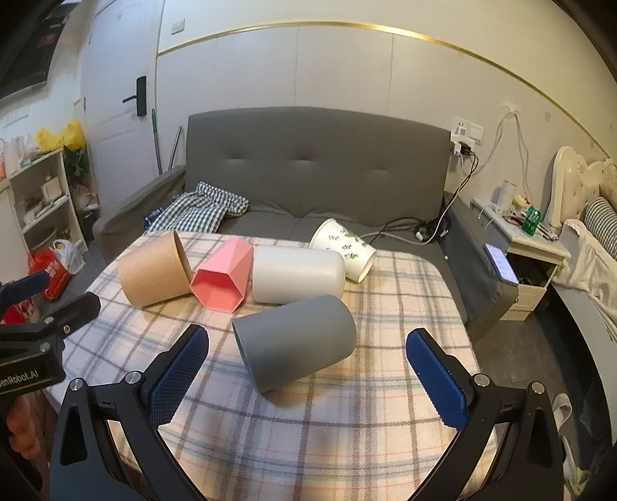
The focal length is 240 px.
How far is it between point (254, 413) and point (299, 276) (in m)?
0.148

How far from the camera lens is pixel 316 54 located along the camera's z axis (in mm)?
706

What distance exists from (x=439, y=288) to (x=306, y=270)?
22.2cm

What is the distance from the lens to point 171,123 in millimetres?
946

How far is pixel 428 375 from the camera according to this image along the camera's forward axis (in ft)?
0.263

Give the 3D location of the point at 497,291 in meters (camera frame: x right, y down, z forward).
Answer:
(0.481, 0.082, 0.460)

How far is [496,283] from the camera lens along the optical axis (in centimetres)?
46.8

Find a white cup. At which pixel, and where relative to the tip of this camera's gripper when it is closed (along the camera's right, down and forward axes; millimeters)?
(296, 276), offset (-14, -18, 126)

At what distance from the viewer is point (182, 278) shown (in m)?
0.250

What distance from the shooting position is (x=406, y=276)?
35.3cm

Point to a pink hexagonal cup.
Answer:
[223, 276]

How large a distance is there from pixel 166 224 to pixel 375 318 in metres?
0.797

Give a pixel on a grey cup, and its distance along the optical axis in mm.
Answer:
[296,342], 179 mm

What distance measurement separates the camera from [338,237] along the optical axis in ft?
1.051

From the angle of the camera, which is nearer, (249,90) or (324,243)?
(324,243)

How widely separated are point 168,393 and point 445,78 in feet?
3.860

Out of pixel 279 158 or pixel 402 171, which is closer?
pixel 402 171

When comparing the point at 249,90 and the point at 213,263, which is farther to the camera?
the point at 249,90

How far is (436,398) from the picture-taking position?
2.75 inches

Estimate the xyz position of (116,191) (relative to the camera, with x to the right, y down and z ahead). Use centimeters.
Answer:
(-138.8, -48.9, 125.7)

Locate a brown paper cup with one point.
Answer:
(154, 269)

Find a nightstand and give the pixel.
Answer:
(528, 251)

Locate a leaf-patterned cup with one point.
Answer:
(343, 246)
